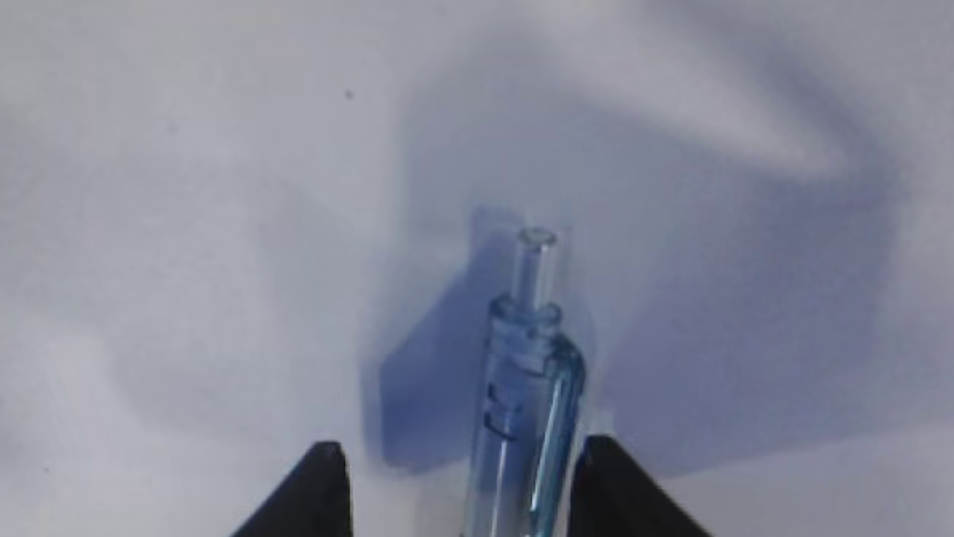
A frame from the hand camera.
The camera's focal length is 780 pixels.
Q: fingers to the pen @ (515, 473) how far
Round it.
A: 1 centimeter.
